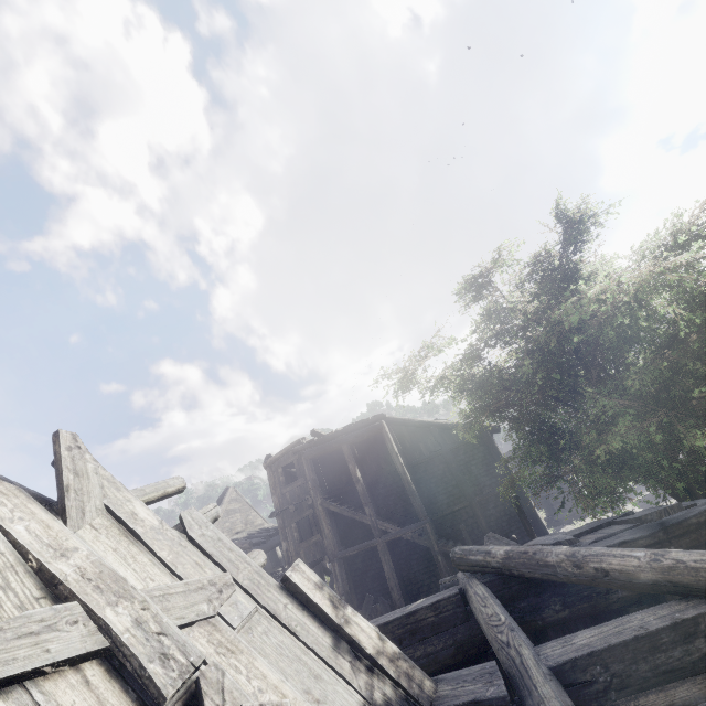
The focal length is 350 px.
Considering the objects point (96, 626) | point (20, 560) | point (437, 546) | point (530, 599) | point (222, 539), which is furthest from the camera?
point (437, 546)

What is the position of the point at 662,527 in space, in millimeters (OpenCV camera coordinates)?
(4934, 2788, 5629)

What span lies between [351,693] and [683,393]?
7570 millimetres

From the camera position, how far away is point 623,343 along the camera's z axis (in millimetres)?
10023

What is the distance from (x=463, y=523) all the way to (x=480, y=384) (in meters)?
10.2

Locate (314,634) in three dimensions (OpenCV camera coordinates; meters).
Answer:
(-0.36, 2.69, 3.37)

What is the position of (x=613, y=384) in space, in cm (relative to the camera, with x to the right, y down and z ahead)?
(597, 72, 808)

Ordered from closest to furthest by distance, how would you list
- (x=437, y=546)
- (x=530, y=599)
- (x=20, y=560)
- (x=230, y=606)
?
1. (x=20, y=560)
2. (x=230, y=606)
3. (x=530, y=599)
4. (x=437, y=546)

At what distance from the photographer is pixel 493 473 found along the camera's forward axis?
18.9 m

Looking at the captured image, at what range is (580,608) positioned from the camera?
214 inches

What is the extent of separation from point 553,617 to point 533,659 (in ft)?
8.48

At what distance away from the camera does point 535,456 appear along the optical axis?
12.0m

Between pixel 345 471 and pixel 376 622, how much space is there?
48.4 feet

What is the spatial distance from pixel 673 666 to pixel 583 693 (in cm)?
87

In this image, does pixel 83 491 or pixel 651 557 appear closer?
pixel 83 491

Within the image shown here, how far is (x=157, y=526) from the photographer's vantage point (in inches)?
140

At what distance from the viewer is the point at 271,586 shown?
362 cm

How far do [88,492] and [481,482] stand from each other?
18.9 m

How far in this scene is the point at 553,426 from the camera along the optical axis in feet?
43.1

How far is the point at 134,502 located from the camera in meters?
3.69

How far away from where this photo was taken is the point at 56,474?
10.9ft

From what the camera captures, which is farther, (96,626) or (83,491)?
(83,491)

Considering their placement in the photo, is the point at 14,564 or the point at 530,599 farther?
the point at 530,599
